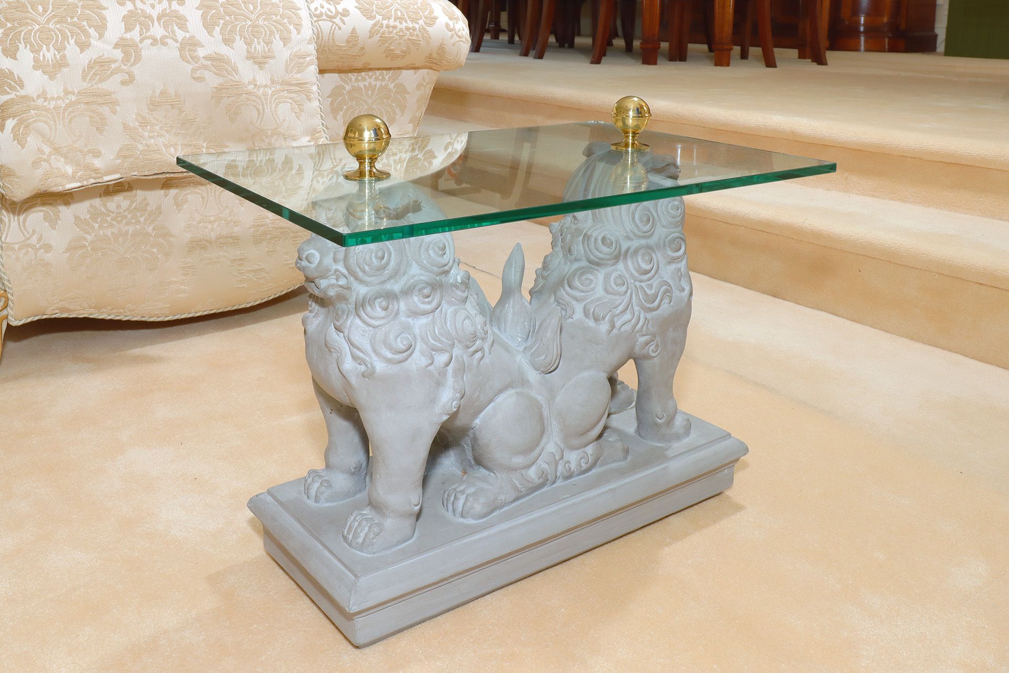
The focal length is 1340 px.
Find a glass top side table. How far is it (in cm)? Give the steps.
Position in the image: (480, 374)
Endpoints: (349, 636), (631, 97)
Apparent size = sqrt((631 - 349)^2 + (636 - 97)^2) = 608 px
Real size: about 68.2 cm
Depth = focal length * real size / apparent size = 1340 * 68.2 / 608 = 150.3 cm
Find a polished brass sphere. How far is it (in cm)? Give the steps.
Position in the image: (366, 145)
Endpoints: (366, 114), (366, 179)
Apparent size = 179 - 114 = 65 px
Real size: about 6.6 cm
Depth = focal length * real size / apparent size = 1340 * 6.6 / 65 = 136.1 cm
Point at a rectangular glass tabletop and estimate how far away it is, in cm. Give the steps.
Position in the image: (484, 177)
Endpoints: (187, 167), (827, 162)
Apparent size = sqrt((827 - 187)^2 + (167 - 162)^2) = 640 px
Real size: about 69.0 cm
Depth = focal length * real size / apparent size = 1340 * 69.0 / 640 = 144.5 cm
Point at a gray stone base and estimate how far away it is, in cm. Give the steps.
Position in the image: (492, 539)
Endpoints: (298, 579), (745, 450)
Apparent size = sqrt((745 - 298)^2 + (579 - 450)^2) = 465 px
Real size: about 52.4 cm
Depth = focal length * real size / apparent size = 1340 * 52.4 / 465 = 151.0 cm
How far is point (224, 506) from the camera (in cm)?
168.1
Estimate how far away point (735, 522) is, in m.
1.653
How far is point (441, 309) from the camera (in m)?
1.403
